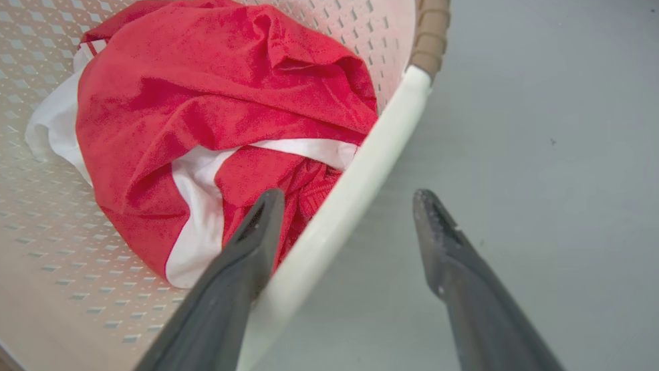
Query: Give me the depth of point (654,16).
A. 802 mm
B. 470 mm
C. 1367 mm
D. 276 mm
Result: D
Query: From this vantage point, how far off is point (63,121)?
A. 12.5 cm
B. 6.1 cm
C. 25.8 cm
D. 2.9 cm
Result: C
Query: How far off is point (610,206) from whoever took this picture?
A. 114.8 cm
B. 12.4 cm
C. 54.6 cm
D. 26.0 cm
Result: D
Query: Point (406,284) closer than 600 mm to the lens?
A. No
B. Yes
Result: B
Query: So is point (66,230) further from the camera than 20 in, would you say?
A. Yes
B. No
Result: B
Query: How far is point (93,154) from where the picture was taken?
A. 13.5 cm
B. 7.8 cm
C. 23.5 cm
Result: C
